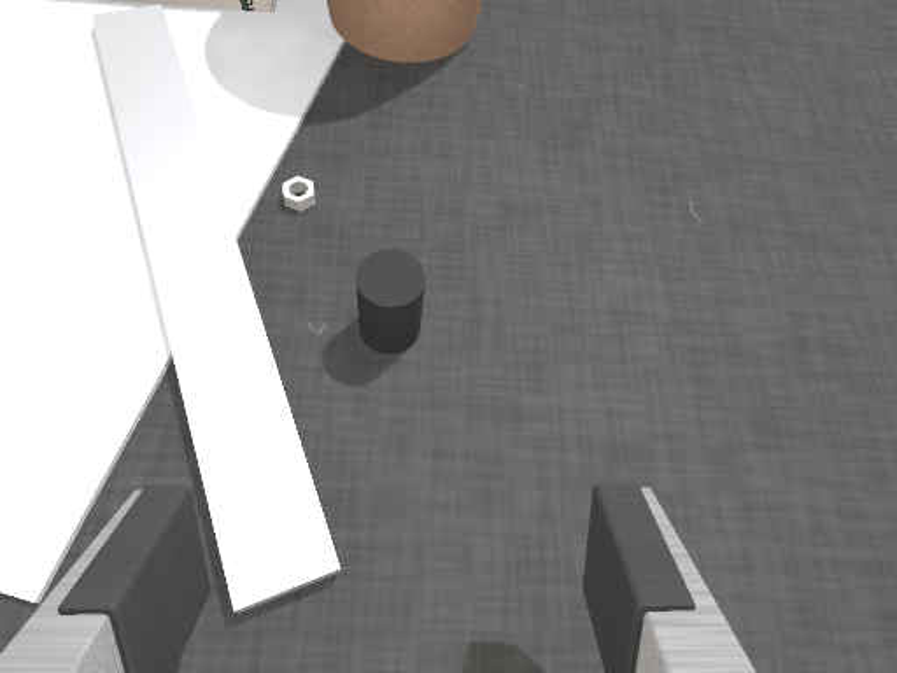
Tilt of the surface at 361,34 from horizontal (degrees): 82
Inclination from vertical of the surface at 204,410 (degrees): 90
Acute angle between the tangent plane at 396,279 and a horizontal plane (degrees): 0
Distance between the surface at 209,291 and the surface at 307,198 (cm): 5
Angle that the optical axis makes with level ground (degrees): 61
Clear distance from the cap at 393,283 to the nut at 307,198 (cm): 4
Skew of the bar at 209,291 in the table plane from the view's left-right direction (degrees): 67
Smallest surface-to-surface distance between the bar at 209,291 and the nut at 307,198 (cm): 2
